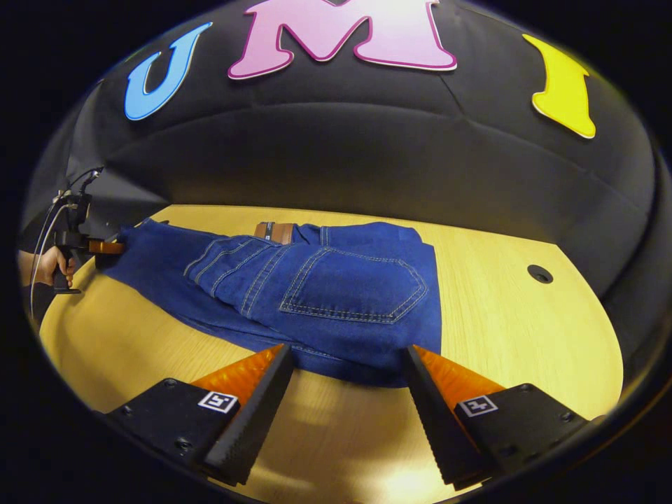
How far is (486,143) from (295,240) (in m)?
0.341

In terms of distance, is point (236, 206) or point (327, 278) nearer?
point (327, 278)

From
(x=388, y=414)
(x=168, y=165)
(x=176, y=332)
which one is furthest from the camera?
(x=168, y=165)

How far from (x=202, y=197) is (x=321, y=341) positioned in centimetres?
54.6

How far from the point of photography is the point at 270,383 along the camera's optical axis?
9.2cm

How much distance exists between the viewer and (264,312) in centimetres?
19.4

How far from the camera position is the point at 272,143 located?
34.4cm

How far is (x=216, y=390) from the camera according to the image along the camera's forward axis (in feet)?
0.246

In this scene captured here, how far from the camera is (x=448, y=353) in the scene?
17.4 centimetres

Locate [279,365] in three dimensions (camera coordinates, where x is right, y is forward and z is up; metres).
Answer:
(-0.034, 0.114, -0.076)

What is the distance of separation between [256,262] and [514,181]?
16.33 inches

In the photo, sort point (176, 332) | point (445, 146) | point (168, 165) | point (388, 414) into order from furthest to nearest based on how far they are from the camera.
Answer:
point (168, 165)
point (445, 146)
point (176, 332)
point (388, 414)

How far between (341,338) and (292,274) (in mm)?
91

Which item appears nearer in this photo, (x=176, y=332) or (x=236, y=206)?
(x=176, y=332)

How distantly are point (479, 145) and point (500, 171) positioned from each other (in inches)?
2.45

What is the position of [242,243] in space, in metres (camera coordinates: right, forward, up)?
(-0.116, 0.262, 0.013)

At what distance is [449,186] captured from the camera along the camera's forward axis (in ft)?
1.065

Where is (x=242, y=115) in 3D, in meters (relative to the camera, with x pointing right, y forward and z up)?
(-0.166, 0.300, 0.273)

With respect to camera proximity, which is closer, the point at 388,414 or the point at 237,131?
the point at 388,414

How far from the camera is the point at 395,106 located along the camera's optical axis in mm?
250

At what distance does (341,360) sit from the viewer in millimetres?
167

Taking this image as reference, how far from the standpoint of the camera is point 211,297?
0.717 ft

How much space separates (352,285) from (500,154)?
32.3cm
